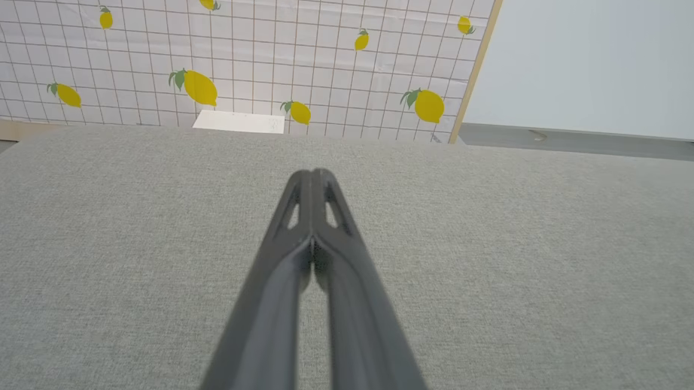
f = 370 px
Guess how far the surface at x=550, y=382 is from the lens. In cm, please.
24.5

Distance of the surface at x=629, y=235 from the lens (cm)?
37.5

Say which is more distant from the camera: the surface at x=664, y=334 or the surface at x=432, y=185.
surface at x=432, y=185

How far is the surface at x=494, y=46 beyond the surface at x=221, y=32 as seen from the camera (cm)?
27.9

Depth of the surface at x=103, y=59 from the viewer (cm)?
80.6

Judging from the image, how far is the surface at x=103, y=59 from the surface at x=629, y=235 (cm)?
102.6

